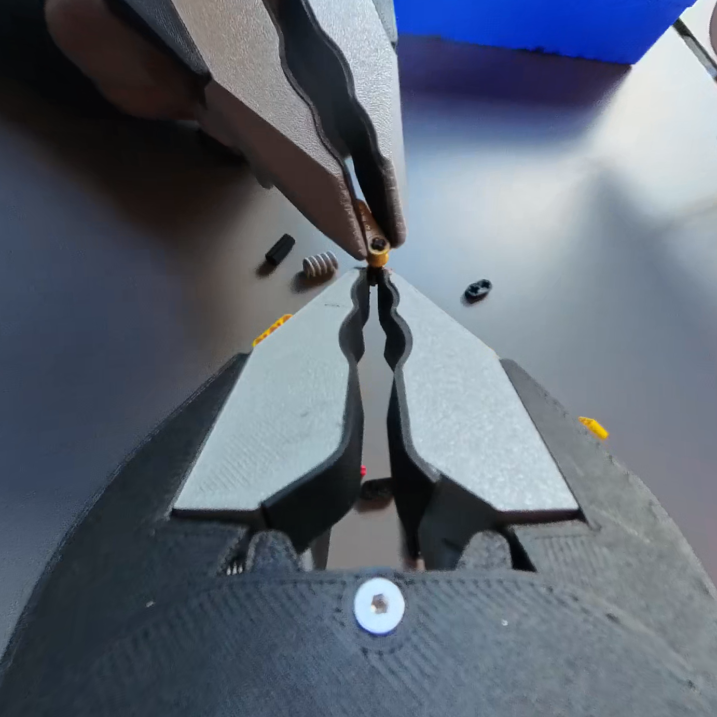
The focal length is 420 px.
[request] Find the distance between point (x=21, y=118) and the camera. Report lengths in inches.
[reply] 8.3
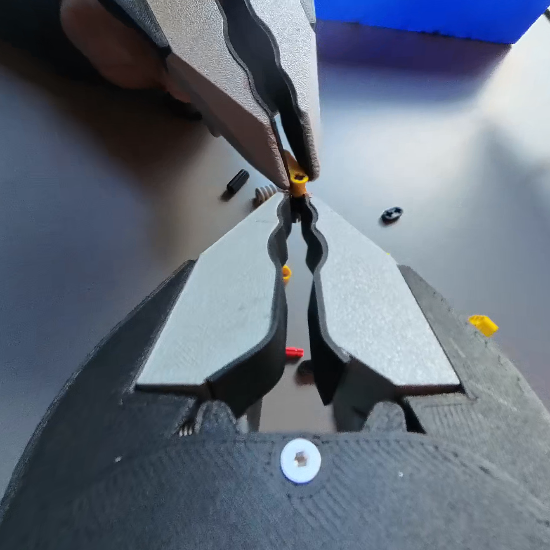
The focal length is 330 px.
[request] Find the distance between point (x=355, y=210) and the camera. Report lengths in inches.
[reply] 8.5
